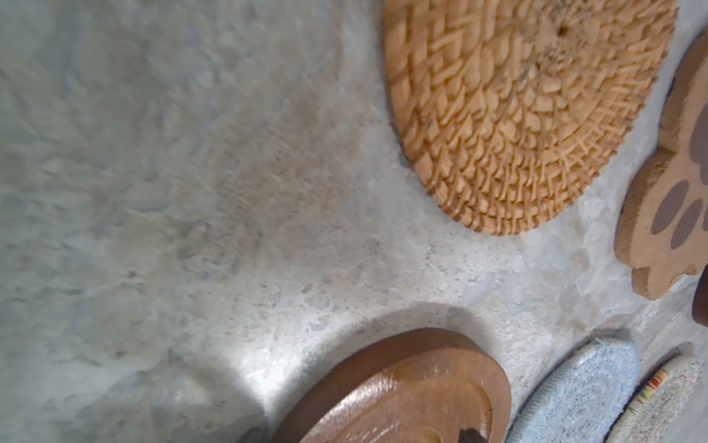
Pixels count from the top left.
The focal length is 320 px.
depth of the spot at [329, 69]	3 in.
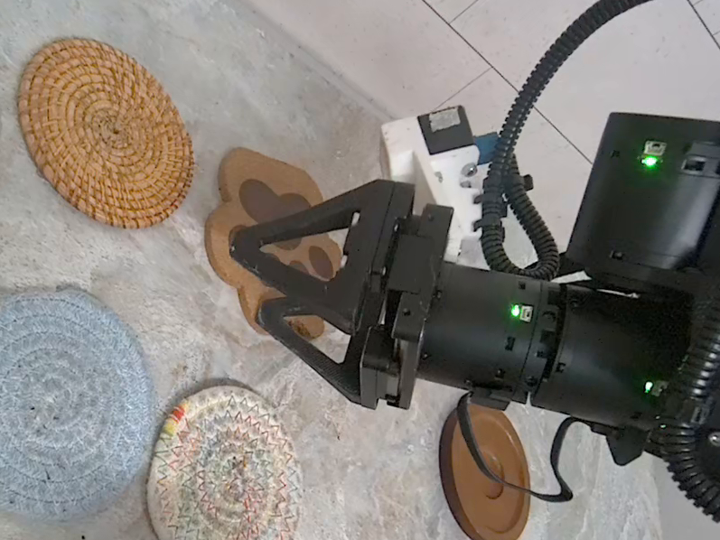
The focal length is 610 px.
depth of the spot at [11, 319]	10 in.
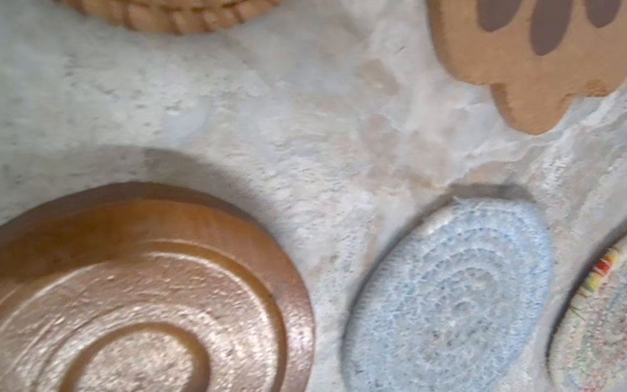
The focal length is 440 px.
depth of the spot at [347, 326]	7 in.
